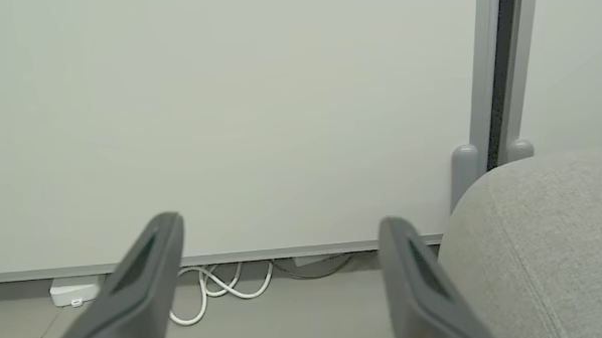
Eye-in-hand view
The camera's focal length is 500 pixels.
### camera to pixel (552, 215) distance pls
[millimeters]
388 millimeters

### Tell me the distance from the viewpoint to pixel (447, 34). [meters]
0.686 meters

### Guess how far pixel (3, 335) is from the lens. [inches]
33.1 inches

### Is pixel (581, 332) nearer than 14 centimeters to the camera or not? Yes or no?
no

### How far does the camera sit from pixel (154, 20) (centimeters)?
68.0 centimeters

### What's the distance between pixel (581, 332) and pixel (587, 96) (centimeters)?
54.0 centimeters

